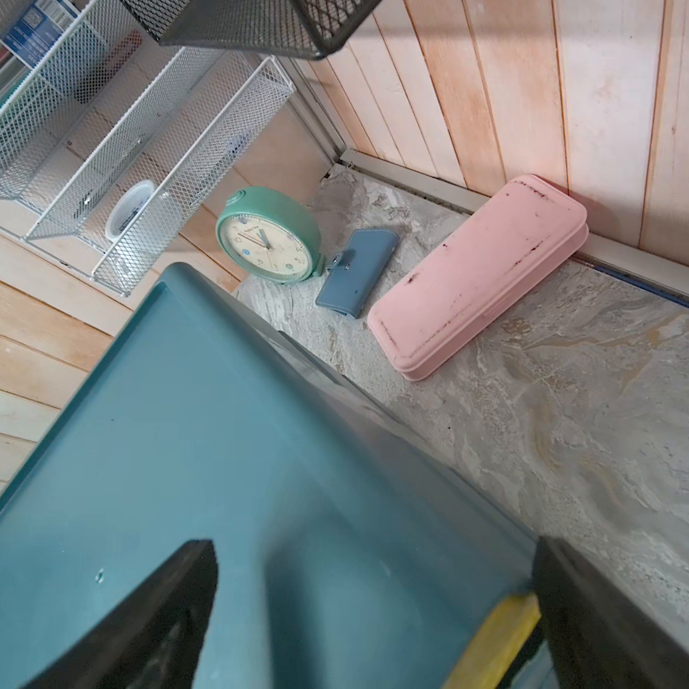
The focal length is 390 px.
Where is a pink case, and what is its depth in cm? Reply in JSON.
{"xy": [480, 268], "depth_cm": 35.0}
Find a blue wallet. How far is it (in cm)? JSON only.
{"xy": [357, 271], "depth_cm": 46.4}
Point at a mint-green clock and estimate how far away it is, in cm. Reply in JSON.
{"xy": [265, 242], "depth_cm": 47.4}
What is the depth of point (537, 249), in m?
0.327
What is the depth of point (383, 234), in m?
0.464
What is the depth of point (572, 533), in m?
0.255
